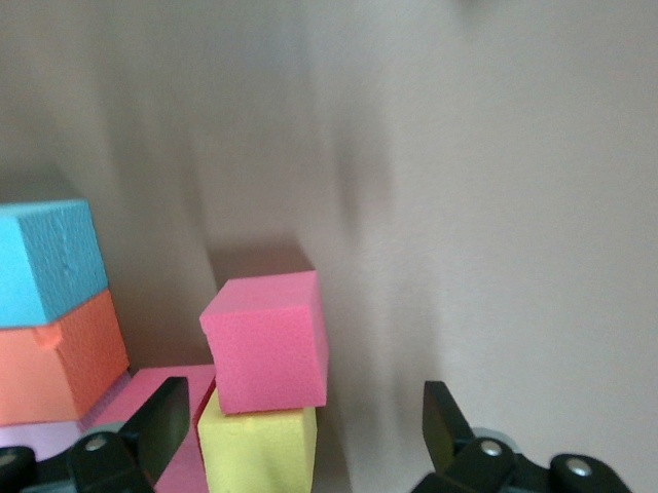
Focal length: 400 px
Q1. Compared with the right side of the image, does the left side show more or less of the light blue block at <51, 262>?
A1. more

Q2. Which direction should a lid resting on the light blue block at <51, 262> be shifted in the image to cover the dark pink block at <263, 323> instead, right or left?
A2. right

